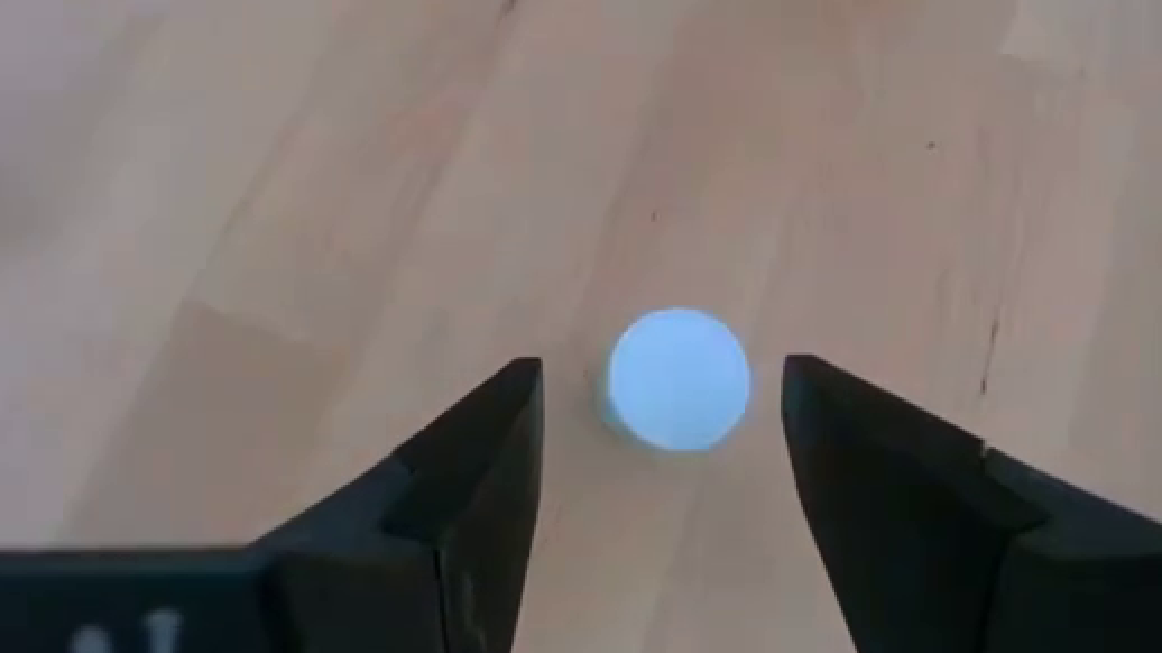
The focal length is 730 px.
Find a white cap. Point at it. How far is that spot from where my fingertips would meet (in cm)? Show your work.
Where the fingertips would meet: at (671, 399), depth: about 10.9 cm
White cap: at (678, 371), depth: about 13.4 cm
Ahead = object depth - fingertip depth = 13.4 - 10.9 = 2.5 cm
Right of the fingertips: about 0.4 cm
Down from the fingertips: about -0.1 cm
Straight-line distance = sqrt(ahead^2 + right^2 + down^2) = sqrt(2.5^2 + 0.4^2 + (-0.1)^2) = 2.5 cm
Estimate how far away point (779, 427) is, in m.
0.194
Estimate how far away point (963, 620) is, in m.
0.066
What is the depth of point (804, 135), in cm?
21.4
